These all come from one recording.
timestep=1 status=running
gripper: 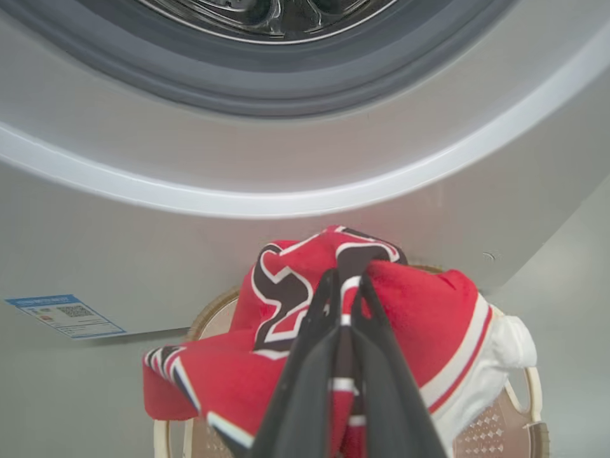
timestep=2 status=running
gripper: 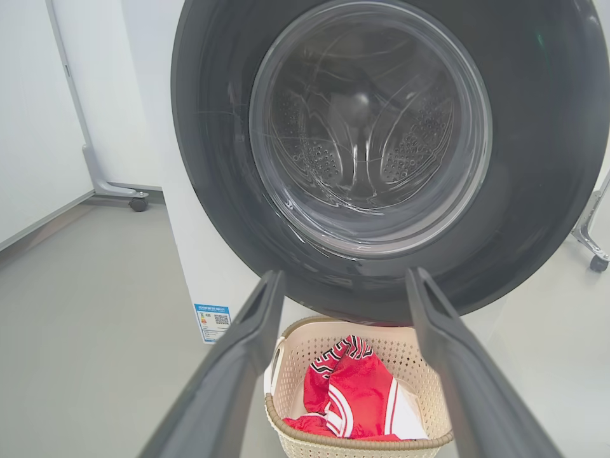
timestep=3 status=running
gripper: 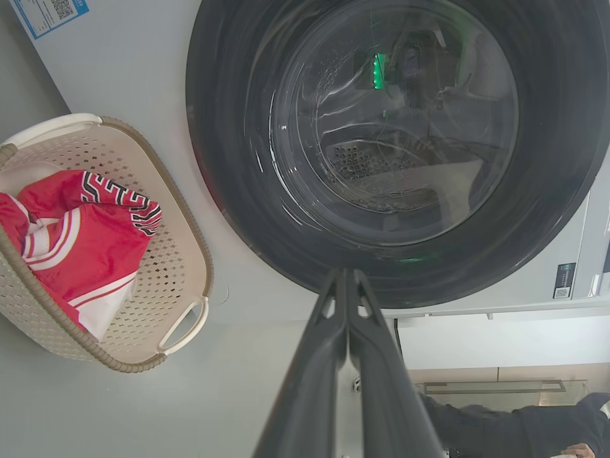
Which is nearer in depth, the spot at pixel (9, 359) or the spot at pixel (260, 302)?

It's the spot at pixel (9, 359).

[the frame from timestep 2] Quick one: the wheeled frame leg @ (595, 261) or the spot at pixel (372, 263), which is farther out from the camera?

The wheeled frame leg @ (595, 261), I'd say.

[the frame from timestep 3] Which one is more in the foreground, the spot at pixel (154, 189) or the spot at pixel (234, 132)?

The spot at pixel (234, 132) is nearer.

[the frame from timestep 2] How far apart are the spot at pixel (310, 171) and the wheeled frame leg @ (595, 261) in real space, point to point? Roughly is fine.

roughly 0.96 m

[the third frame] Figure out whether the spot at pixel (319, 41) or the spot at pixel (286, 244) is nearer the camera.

Going with the spot at pixel (319, 41).

